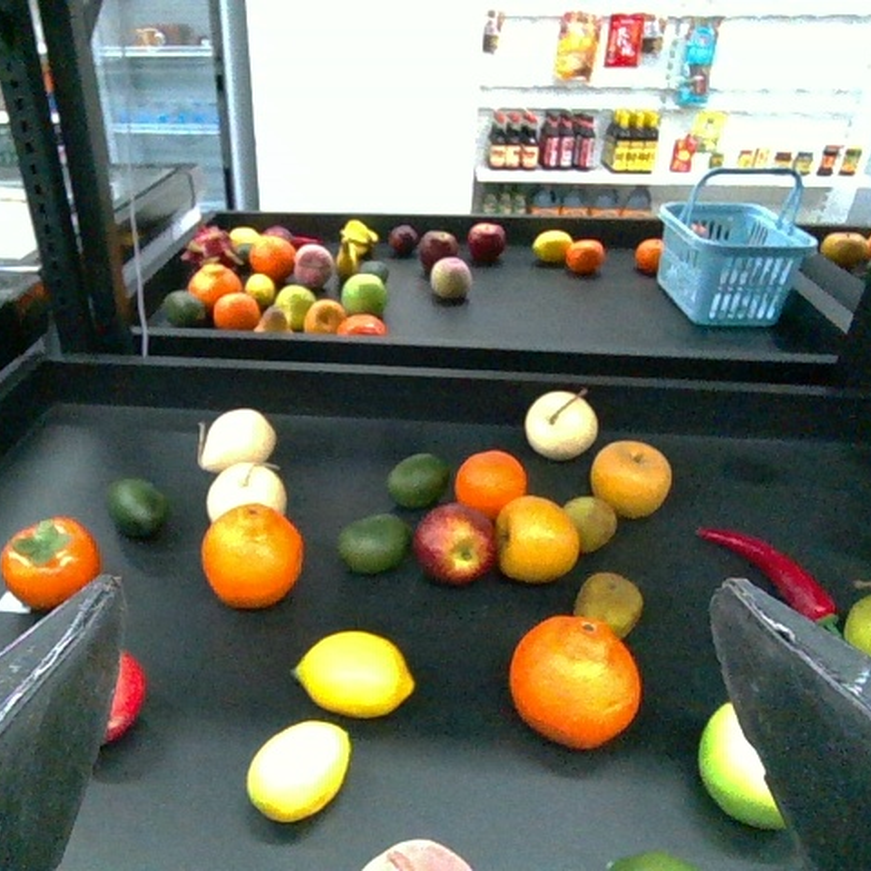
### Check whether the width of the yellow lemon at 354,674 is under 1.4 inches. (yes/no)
No

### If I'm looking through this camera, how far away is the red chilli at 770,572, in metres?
0.710 metres from the camera.

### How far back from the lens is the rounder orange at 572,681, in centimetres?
The camera is 53.3 centimetres from the rounder orange at 572,681.

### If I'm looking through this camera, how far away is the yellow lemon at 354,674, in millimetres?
It's roughly 574 millimetres from the lens.

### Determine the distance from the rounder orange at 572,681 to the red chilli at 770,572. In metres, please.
Approximately 0.310 metres.

